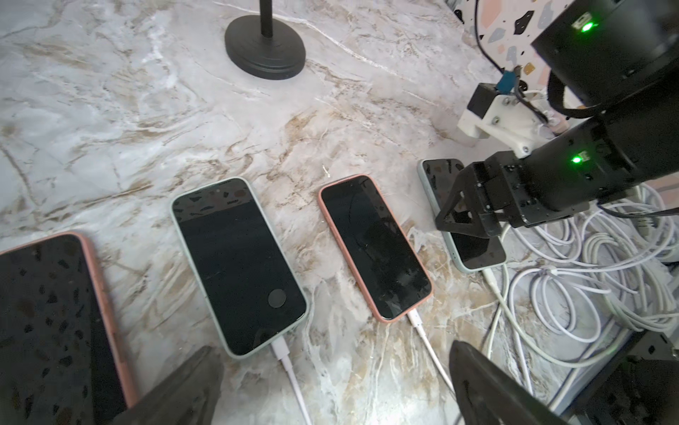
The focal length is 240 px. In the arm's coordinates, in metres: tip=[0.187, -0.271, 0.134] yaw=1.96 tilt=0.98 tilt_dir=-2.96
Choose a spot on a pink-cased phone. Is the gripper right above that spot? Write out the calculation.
Pink-cased phone: at (326, 214)
Going straight down, the gripper lands at: (293, 354)
Gap right in the image ≈ 0.024 m
Gap up in the image ≈ 0.123 m
Image right, in the arm's axes = (cos(yaw), sin(yaw)) = (cos(1.96), sin(1.96)) = (-0.379, 0.925)
Image up, in the arm's axes = (-sin(yaw), cos(yaw)) = (-0.925, -0.379)
Move = gap right * image right + gap up * image up = 0.024 * (-0.379, 0.925) + 0.123 * (-0.925, -0.379) = (-0.123, -0.024) m
Target = tip + move = (0.187, -0.271) + (-0.123, -0.024) = (0.064, -0.295) m
Length of the move = sqrt((-0.123)^2 + (-0.024)^2) = 0.125 m
Lined up (within 0.02 m)? 0.125 >= 0.02, so no
